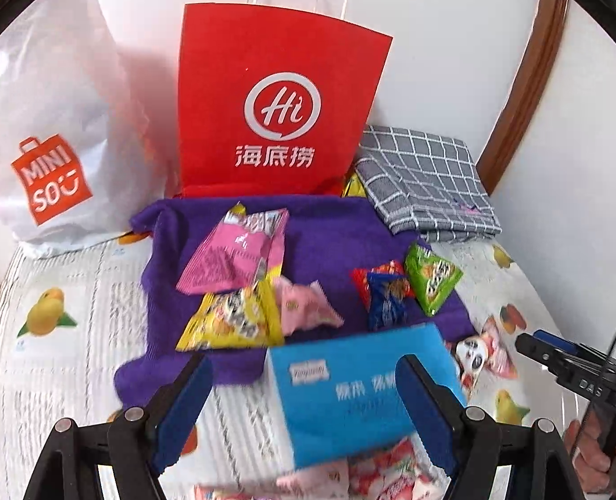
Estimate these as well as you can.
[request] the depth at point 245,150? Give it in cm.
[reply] 30.1
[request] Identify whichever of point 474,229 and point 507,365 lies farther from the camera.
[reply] point 474,229
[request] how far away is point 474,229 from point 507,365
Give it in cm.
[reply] 26.5
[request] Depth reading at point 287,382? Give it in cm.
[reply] 16.3
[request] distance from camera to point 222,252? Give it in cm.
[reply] 23.4
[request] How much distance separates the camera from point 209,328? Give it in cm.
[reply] 19.8
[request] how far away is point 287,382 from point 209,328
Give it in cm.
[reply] 7.7
